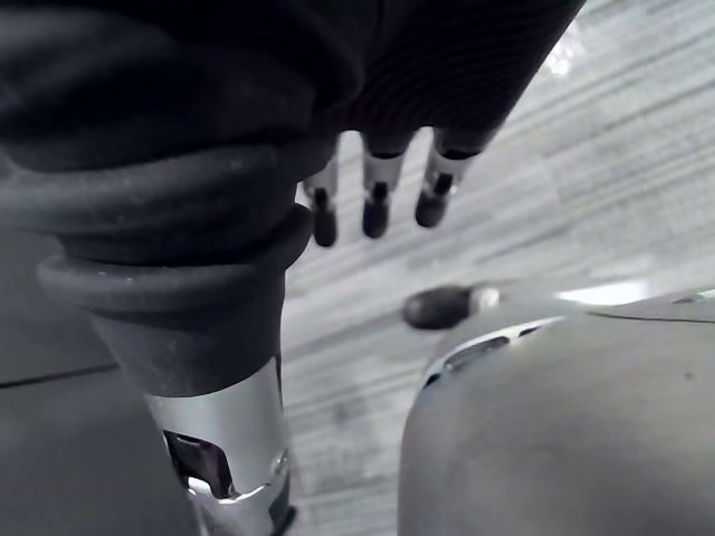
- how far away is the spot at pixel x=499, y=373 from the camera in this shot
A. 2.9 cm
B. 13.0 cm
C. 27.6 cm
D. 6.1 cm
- B
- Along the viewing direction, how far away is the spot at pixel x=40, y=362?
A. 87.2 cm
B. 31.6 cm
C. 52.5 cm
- B
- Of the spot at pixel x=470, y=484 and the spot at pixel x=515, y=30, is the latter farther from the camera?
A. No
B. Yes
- A
